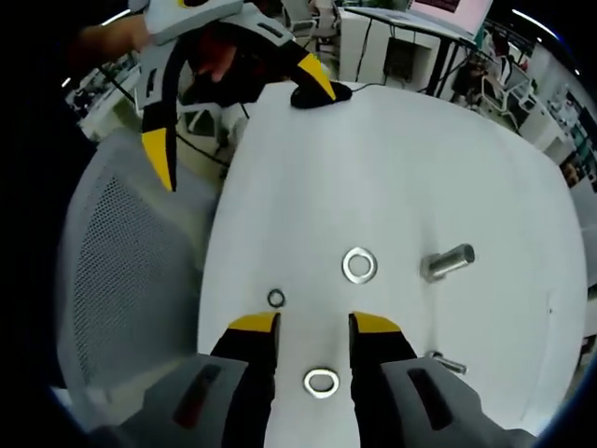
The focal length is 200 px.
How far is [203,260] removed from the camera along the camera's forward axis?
206 millimetres

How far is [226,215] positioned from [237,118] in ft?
2.03

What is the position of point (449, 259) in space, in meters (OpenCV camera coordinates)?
(0.122, 0.026, 0.134)

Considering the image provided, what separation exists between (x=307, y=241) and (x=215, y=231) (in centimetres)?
10.7

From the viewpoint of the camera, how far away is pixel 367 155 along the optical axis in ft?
0.77

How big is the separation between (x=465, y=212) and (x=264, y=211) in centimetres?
25.3

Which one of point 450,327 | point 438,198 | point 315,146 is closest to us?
point 450,327

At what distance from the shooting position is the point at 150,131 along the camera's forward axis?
93mm

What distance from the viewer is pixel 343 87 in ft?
0.88

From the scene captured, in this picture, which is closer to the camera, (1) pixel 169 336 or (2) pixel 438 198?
(1) pixel 169 336

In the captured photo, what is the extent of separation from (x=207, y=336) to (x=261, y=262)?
0.10 metres

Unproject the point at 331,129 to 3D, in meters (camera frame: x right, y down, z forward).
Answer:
(0.038, -0.142, 0.257)

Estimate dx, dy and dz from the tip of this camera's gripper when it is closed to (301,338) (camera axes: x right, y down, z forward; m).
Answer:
(-0.007, 0.040, 0.037)

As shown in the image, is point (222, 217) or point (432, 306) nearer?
point (432, 306)

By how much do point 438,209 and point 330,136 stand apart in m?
0.17

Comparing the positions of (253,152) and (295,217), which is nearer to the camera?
(295,217)

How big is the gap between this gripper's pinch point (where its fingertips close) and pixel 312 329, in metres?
0.05

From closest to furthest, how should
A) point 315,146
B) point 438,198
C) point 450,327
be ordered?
point 450,327
point 438,198
point 315,146

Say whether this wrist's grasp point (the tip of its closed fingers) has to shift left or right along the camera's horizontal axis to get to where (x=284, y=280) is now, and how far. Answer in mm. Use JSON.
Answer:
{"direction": "left", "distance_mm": 24}

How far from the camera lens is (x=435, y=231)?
190 millimetres

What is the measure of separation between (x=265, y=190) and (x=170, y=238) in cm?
12.2

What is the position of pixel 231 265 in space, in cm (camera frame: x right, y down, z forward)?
(-7.7, 3.9, 19.5)

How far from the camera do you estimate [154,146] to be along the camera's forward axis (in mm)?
99

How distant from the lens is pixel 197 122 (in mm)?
826

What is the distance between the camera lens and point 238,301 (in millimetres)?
180

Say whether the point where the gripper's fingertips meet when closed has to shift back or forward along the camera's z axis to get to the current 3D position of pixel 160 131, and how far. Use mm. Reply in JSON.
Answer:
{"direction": "back", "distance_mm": 30}

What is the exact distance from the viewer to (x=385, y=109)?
10.73 inches
